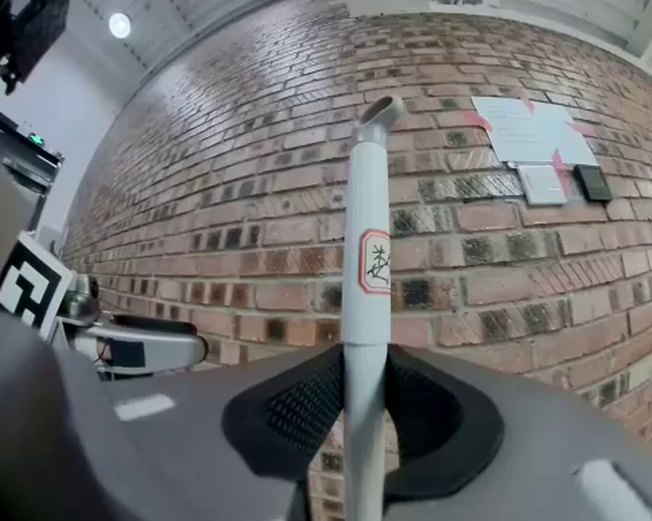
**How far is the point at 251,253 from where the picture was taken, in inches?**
That's 17 in.

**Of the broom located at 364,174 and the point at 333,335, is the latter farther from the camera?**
Yes

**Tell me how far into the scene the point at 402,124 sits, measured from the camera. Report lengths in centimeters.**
Depth: 37 cm.

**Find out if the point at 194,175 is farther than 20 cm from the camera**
Yes

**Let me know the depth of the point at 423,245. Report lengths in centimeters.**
Depth: 30 cm.

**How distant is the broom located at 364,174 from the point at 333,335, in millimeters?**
It's about 278 mm.

